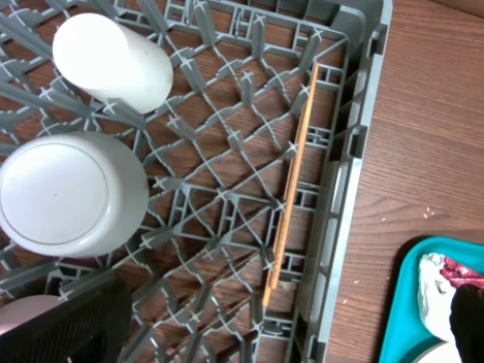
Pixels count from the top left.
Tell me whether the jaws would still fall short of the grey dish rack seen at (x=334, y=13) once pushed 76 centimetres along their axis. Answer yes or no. No.
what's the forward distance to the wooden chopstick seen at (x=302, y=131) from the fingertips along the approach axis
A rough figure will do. 25 centimetres.
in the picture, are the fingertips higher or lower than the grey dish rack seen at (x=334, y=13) Lower.
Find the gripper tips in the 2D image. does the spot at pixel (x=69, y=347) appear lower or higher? Lower.
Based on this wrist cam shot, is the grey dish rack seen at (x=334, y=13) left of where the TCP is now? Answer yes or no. No.
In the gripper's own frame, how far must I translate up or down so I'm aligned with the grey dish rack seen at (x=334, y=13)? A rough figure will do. Up: 7 centimetres.
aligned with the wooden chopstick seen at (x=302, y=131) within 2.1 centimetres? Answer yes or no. No.
